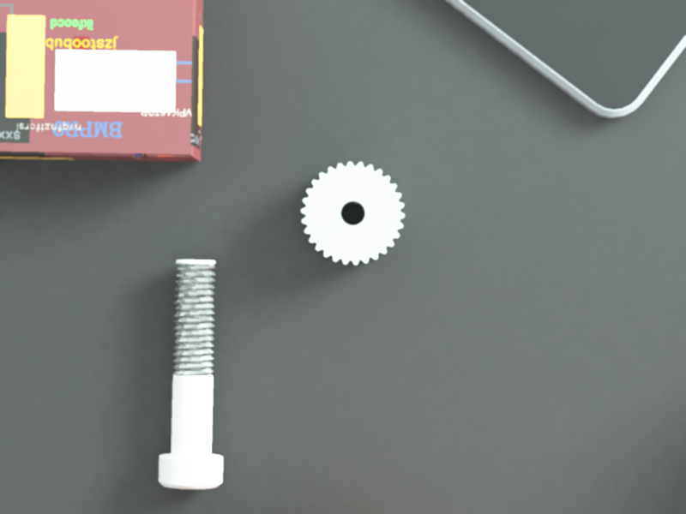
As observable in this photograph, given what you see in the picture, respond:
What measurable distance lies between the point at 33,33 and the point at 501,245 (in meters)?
0.15

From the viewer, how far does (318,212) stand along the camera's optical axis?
546mm

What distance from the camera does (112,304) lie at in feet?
1.86

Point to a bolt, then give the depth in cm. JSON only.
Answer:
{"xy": [192, 387], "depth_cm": 55.2}

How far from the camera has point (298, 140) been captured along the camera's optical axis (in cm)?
56.7

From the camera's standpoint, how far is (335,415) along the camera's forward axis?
567 millimetres

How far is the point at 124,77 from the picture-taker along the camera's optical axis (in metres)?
0.54

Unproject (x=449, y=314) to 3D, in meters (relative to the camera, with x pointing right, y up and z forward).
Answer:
(0.032, -0.017, 0.567)

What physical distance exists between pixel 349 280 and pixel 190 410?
6.2 centimetres

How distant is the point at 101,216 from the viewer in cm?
56.7

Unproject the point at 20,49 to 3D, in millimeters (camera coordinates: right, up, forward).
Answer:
(-92, 59, 539)

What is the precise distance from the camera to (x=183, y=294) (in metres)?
0.56

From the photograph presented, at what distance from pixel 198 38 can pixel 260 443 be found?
0.12 metres

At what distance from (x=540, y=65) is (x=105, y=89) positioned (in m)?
0.13

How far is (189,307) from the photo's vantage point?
0.55 meters
